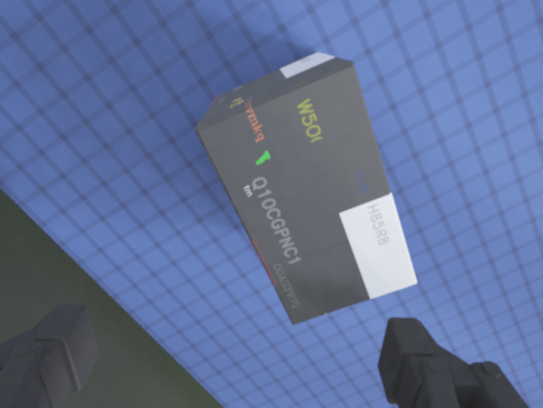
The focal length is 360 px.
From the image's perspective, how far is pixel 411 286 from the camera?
0.630 feet

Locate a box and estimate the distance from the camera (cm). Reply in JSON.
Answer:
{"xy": [309, 185], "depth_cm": 10.2}

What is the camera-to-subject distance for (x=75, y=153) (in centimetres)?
15.5

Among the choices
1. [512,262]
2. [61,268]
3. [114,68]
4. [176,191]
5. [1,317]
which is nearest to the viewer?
[114,68]

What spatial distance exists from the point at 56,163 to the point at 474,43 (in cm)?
17.9

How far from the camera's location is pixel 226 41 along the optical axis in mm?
139

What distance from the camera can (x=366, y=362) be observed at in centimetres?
21.4

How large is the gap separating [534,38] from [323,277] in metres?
0.13

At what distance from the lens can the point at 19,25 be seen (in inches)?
5.29

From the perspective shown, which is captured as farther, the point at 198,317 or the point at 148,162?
the point at 198,317

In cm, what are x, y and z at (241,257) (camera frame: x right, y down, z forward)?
(-1.5, 2.6, 18.0)

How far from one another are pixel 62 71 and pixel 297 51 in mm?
92

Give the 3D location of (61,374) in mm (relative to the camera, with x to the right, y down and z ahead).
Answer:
(-63, 51, 109)

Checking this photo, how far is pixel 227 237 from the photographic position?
0.17m

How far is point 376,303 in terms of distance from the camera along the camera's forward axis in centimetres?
19.6

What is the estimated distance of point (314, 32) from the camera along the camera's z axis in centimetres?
13.9

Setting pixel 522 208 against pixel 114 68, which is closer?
pixel 114 68

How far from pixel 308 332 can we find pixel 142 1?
6.89 inches
